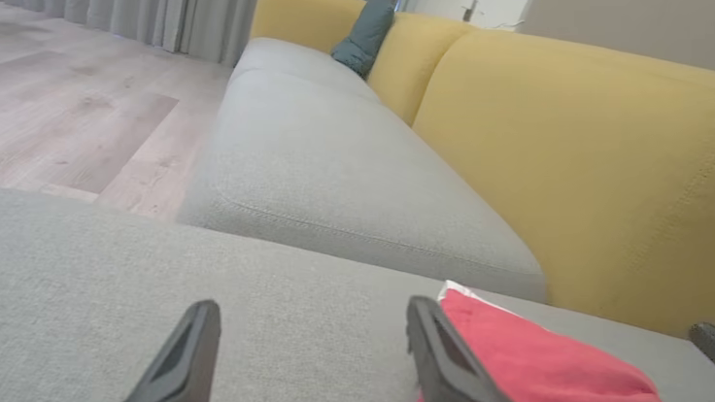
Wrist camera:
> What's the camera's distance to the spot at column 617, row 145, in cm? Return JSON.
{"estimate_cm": 77.7}
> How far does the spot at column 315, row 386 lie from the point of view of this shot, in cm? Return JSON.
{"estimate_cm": 27.4}
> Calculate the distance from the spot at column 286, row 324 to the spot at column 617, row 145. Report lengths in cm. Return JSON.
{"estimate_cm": 65.5}
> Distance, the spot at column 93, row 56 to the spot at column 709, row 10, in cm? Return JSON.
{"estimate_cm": 262.8}
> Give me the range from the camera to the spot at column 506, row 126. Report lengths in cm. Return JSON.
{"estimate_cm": 110.8}
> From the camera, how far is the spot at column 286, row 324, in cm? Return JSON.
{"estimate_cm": 32.5}
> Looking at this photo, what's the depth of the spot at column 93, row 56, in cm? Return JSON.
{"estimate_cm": 255.4}
